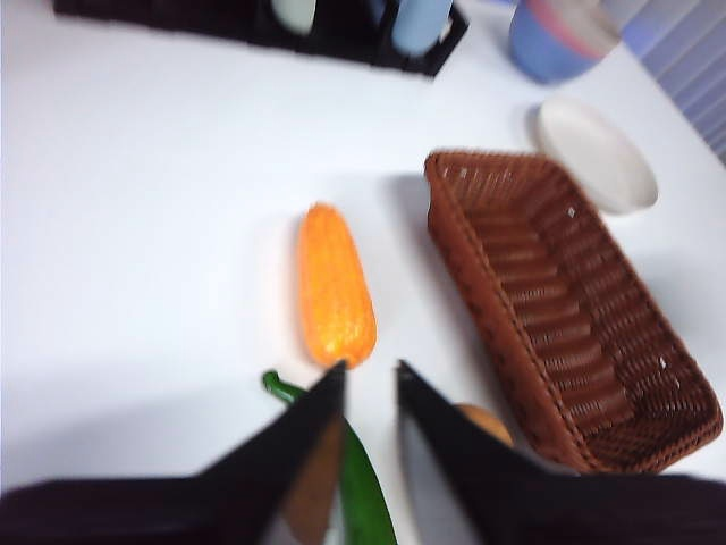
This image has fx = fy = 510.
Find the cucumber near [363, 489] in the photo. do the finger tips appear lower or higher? higher
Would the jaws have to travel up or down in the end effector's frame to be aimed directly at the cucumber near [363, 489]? down
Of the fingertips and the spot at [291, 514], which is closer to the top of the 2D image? the fingertips
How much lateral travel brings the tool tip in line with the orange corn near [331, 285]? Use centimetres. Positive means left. 2.6
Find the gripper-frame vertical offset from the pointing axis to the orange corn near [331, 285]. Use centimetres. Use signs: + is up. -5.6
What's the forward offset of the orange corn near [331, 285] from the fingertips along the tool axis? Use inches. 8.0
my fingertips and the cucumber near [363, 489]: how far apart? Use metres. 0.186
